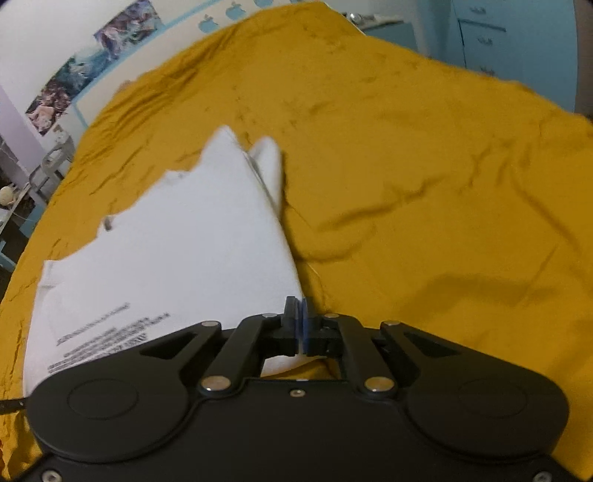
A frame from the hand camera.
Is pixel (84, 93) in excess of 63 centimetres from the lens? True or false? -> True.
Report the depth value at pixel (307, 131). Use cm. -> 35.5 centimetres.
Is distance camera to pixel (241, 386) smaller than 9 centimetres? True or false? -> True.
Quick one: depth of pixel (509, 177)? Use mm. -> 162 millimetres.
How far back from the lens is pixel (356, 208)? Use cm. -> 20.9 centimetres.
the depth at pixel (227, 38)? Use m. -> 1.016 metres.
